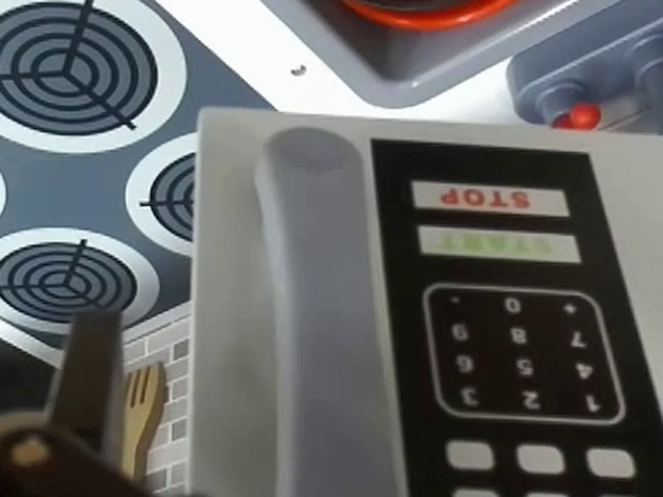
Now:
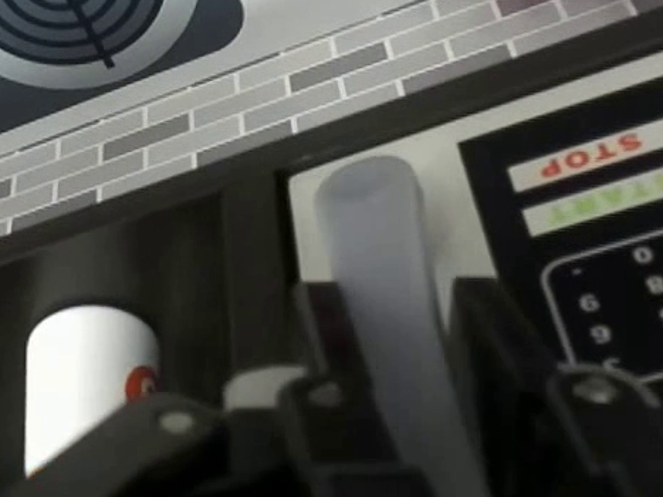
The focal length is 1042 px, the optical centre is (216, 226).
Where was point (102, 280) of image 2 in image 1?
out of view
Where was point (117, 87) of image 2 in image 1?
hidden
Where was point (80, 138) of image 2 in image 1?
hidden
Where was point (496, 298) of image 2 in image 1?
moved
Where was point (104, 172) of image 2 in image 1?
hidden
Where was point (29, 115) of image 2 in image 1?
hidden
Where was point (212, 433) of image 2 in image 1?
on the gripper
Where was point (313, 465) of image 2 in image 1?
on the gripper
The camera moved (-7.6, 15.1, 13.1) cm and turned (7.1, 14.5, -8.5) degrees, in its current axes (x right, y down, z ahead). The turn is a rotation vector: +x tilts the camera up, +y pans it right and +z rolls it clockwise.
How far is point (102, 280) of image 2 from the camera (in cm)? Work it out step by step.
In image 1: out of view, so can't triangulate
Estimated depth ≈ 25.1 cm
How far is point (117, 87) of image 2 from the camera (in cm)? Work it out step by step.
In image 1: hidden, so can't triangulate
Estimated depth ≈ 47.6 cm
